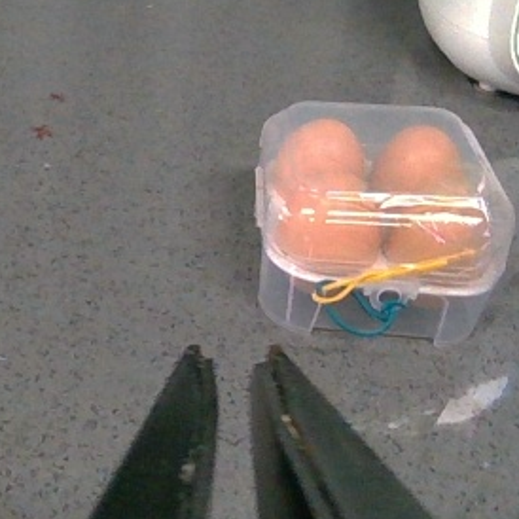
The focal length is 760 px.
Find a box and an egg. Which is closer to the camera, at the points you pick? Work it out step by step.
Box: pixel (383, 211), depth ~ 29.4 cm
Egg: pixel (417, 163), depth ~ 32.5 cm
Depths: 29.4 < 32.5
Closer to the camera: box
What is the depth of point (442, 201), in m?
0.292
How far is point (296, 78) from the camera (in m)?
0.537
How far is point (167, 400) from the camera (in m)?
0.085
